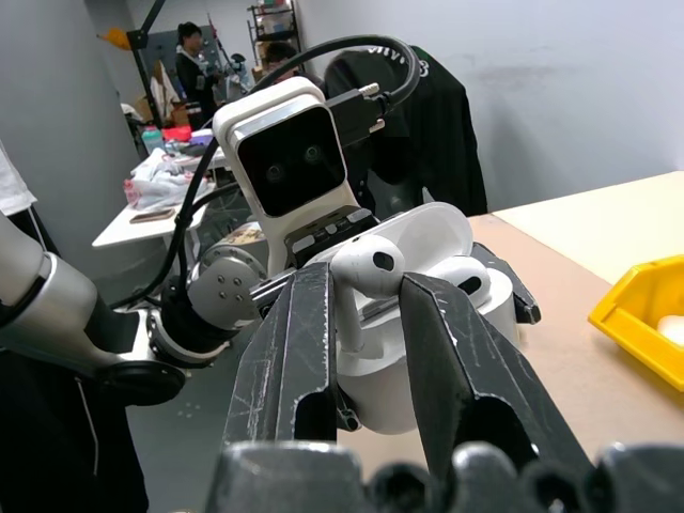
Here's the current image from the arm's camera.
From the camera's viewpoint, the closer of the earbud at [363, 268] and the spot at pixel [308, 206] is the earbud at [363, 268].
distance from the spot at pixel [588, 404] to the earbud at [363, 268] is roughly 32.2 cm
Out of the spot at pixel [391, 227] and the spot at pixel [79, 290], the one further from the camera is the spot at pixel [79, 290].
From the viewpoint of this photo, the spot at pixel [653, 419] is 30.6 cm away.
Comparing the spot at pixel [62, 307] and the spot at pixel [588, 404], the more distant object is the spot at pixel [588, 404].
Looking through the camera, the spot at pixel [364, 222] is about 19.4 cm away.
